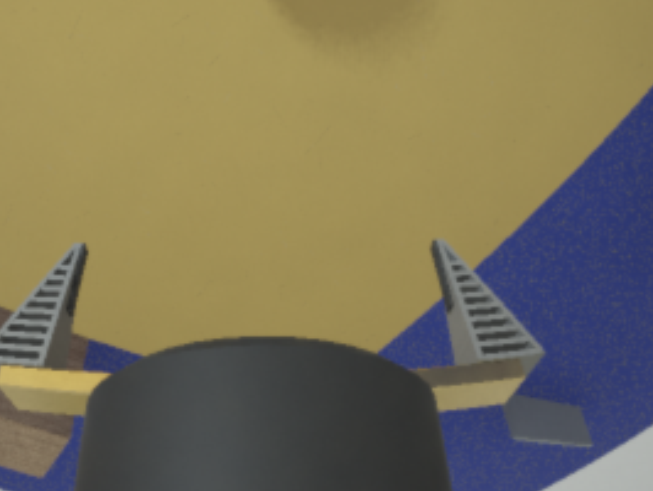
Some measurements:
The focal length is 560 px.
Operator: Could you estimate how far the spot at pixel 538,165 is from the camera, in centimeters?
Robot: 43.9 centimeters
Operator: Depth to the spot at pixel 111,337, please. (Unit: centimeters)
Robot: 54.1 centimeters
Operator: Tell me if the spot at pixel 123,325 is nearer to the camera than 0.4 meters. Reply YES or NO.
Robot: NO
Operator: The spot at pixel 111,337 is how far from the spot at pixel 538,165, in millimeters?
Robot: 438 millimeters
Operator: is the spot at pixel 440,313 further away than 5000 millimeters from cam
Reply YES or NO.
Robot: NO
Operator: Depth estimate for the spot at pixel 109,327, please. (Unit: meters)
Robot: 0.529 meters
